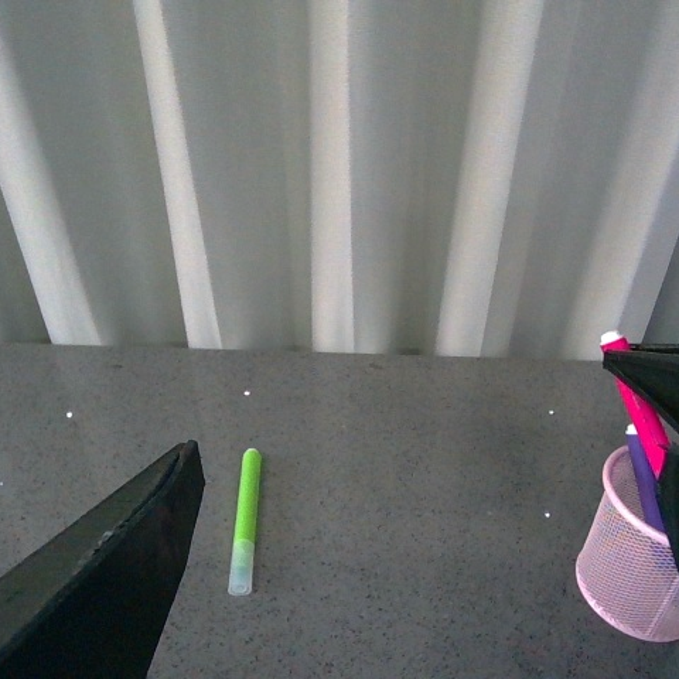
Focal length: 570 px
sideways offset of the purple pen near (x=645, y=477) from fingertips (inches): right by 7
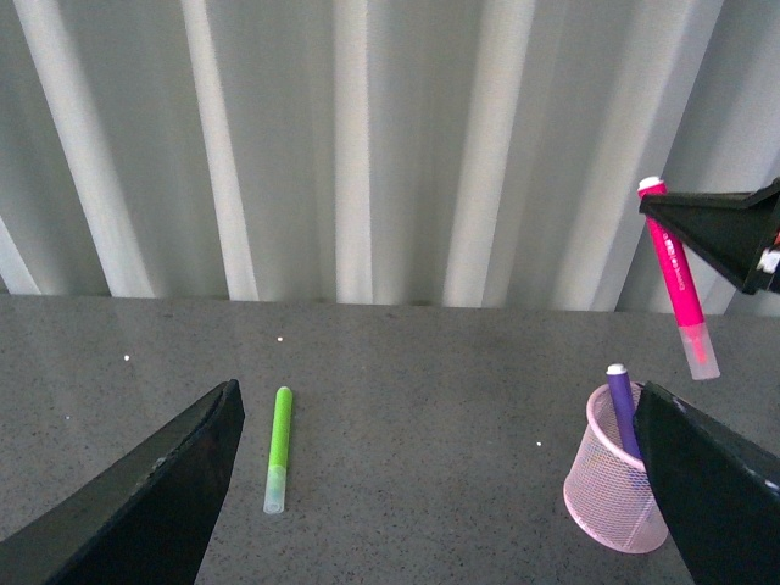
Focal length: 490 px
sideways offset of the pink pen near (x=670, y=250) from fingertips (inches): right by 6
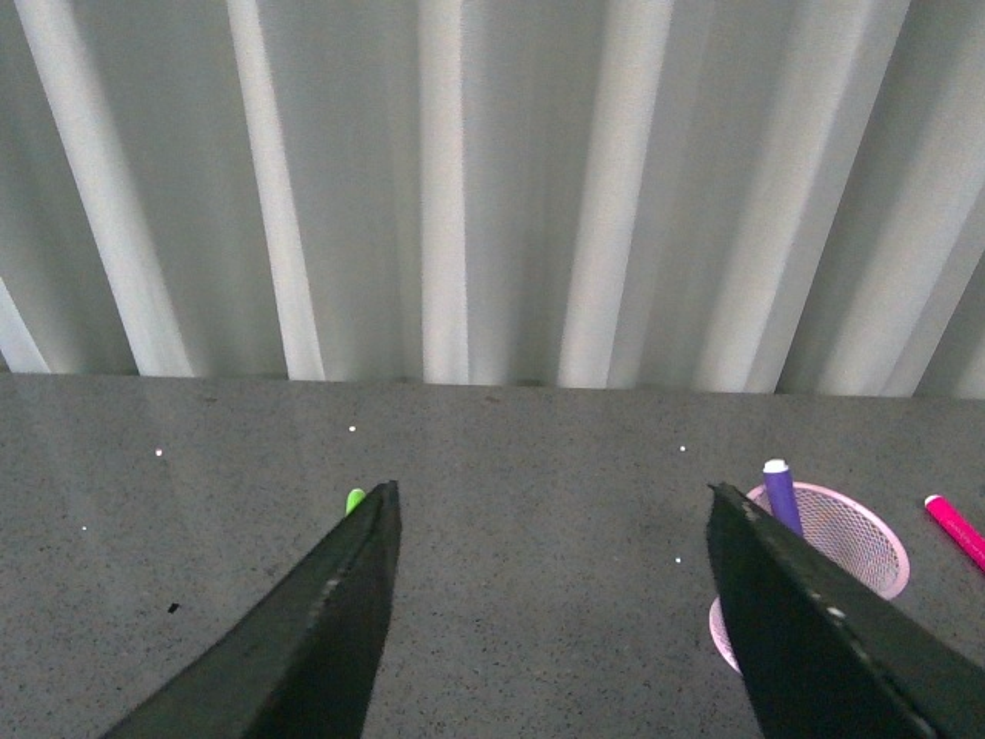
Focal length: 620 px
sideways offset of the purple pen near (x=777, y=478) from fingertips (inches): right by 7
